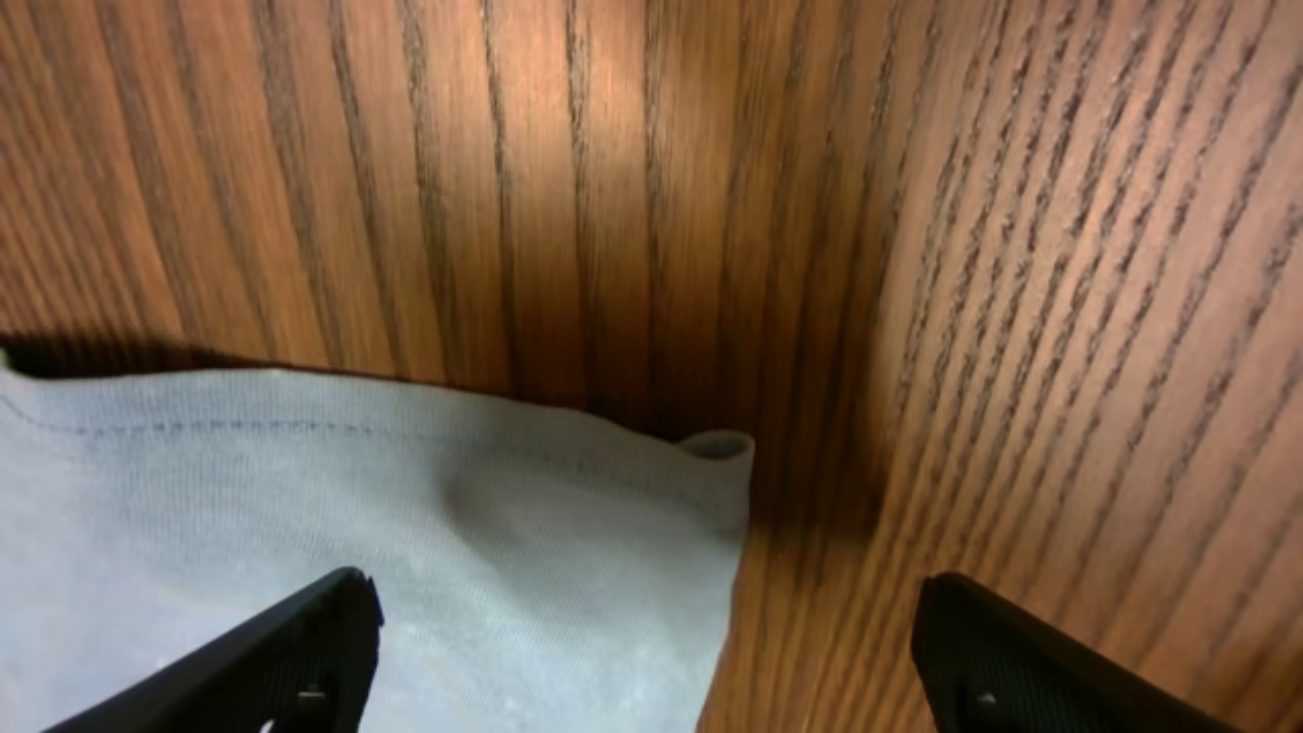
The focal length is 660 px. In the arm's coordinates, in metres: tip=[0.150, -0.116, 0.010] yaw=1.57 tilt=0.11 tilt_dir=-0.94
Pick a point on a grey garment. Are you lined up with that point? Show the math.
Grey garment: at (540, 528)
Spot straight below the gripper: (656, 512)
Gap right in the image ≈ -0.021 m
Gap up in the image ≈ -0.006 m
Image right, in the arm's axes = (cos(yaw), sin(yaw)) = (cos(1.57), sin(1.57)) = (0.001, 1.000)
Image up, in the arm's axes = (-sin(yaw), cos(yaw)) = (-1.000, 0.001)
Move = gap right * image right + gap up * image up = -0.021 * (0.001, 1.000) + (-0.006) * (-1.000, 0.001) = (0.006, -0.021) m
Goal = tip + move = (0.150, -0.116) + (0.006, -0.021) = (0.156, -0.137) m
Length of the move = sqrt(0.006^2 + (-0.021)^2) = 0.022 m
Lined up (within 0.02 m)? 0.022 >= 0.02, so no
